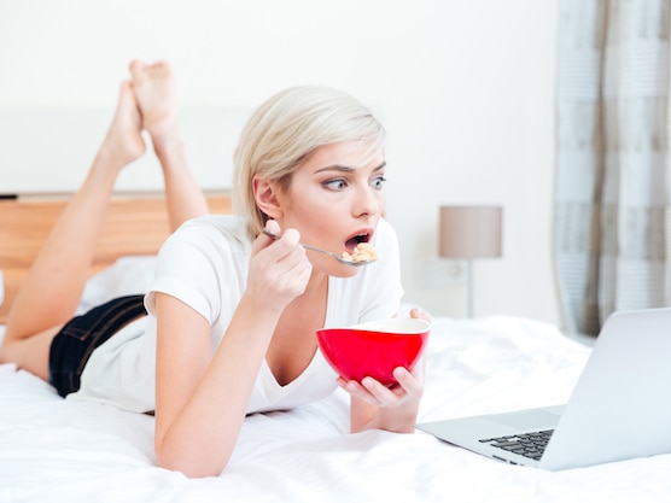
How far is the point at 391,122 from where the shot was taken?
3.27 metres

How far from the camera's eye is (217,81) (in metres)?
3.02

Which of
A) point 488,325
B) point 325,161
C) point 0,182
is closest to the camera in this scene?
point 325,161

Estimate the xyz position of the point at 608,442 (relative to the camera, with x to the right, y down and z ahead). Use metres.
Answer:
(0.33, 0.23, 1.06)

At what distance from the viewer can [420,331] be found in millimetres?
1134

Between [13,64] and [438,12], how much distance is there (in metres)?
1.51

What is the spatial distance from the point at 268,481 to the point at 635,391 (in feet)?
1.45

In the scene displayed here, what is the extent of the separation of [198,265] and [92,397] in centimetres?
49

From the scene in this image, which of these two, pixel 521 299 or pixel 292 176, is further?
pixel 521 299

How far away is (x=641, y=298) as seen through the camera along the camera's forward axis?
3074mm

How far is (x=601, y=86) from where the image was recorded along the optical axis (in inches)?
134

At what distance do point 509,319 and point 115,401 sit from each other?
1195 mm

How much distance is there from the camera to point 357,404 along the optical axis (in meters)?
1.43

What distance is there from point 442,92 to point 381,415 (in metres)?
2.23

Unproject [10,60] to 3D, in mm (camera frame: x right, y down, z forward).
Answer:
(-1014, -595, 2783)

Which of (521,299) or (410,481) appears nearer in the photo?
(410,481)

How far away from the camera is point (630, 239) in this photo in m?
3.11

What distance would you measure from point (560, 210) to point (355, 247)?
7.60ft

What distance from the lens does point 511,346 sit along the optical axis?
2057mm

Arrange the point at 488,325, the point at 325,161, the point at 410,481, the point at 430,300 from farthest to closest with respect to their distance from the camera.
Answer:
the point at 430,300 > the point at 488,325 > the point at 325,161 > the point at 410,481

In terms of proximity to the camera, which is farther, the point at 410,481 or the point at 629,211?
the point at 629,211

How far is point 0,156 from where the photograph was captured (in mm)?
2744

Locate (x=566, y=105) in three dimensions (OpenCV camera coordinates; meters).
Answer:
(0.89, -0.56, 3.43)
